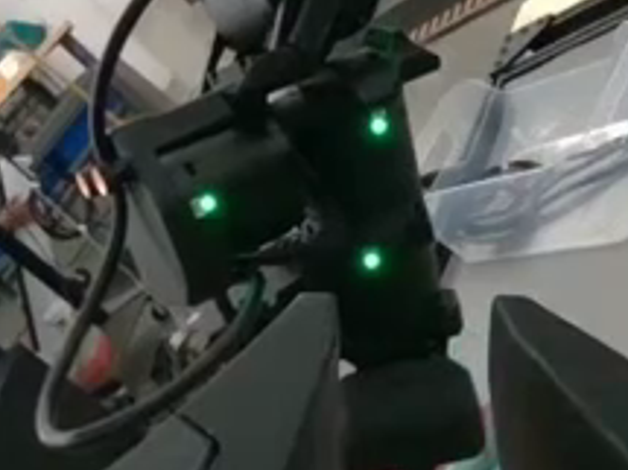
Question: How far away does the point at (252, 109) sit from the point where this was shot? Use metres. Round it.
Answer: 0.38 m

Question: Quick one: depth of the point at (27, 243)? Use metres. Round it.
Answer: 3.84 m

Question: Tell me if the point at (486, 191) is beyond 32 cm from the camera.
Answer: Yep

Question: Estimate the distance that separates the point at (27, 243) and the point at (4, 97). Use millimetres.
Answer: 1359 mm

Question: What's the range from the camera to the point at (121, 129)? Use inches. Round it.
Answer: 15 in

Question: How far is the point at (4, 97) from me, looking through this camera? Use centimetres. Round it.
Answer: 488 cm

